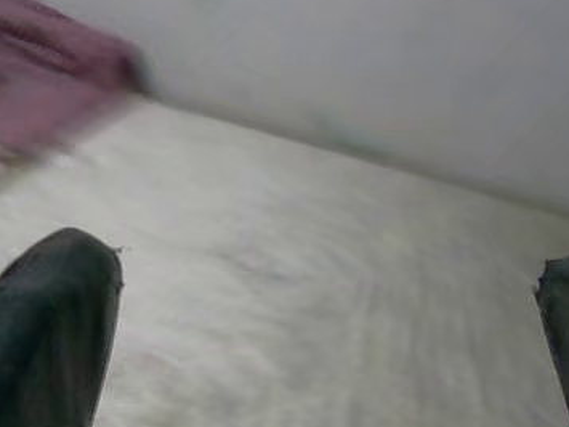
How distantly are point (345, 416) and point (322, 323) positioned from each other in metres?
0.157

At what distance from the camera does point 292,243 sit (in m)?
0.972

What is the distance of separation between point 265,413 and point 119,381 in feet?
0.492

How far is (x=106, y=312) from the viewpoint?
0.320 ft

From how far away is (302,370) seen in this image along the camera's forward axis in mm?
723

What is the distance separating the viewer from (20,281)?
3.04 inches

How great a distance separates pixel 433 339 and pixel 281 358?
8.62 inches

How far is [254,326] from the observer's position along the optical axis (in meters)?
0.773

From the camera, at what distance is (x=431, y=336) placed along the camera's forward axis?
83.9 centimetres

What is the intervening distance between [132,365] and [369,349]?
0.284 metres

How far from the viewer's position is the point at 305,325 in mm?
798

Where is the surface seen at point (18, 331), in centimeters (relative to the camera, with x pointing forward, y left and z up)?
(6.8, 2.8, -1.2)

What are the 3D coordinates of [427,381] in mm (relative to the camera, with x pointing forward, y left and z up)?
(756, -166, -196)

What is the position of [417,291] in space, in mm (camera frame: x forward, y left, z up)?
(929, -190, -111)

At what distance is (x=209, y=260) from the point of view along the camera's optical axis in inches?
34.69

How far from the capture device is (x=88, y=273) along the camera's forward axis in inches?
3.49
